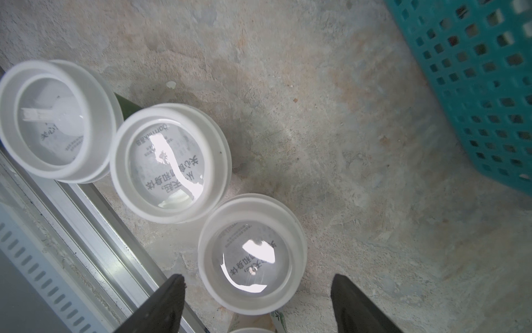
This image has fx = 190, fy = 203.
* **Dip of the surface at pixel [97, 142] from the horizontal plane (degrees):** 52
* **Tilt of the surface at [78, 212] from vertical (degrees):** 89
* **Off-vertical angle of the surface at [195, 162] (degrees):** 63
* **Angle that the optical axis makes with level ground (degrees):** 84
